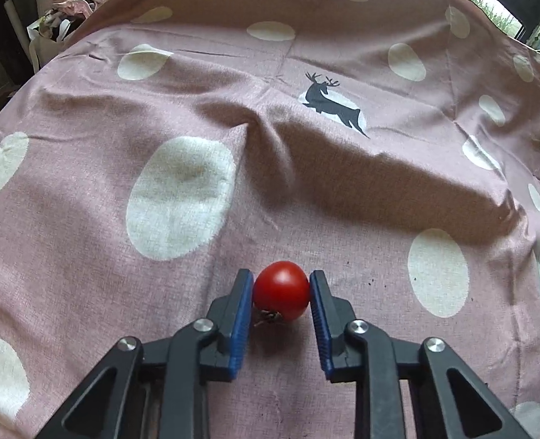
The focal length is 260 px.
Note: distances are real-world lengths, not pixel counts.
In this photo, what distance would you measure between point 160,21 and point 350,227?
0.40 m

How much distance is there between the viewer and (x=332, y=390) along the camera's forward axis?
109 millimetres

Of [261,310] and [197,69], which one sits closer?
[261,310]

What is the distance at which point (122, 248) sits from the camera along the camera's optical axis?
115 mm

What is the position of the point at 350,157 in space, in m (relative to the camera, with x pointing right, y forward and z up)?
(0.050, 0.151, 0.039)

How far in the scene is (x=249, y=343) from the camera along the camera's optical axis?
4.54 inches

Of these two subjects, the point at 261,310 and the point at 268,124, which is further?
the point at 268,124

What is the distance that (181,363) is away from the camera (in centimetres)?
6.1

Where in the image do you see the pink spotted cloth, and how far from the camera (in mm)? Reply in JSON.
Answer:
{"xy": [116, 274], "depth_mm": 108}

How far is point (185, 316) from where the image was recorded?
0.297 ft

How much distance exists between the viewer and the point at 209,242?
10.8cm

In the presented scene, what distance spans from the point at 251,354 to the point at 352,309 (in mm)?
56

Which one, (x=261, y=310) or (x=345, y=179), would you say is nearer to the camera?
(x=261, y=310)

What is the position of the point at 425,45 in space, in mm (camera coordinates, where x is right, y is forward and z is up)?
(241, 275, 275)

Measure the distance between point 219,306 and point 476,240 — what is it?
21.6 cm

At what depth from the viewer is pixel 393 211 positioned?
16.6 centimetres

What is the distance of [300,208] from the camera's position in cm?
15.6

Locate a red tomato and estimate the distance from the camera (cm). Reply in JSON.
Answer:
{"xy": [281, 289], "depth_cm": 11.0}

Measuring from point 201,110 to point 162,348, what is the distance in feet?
0.51
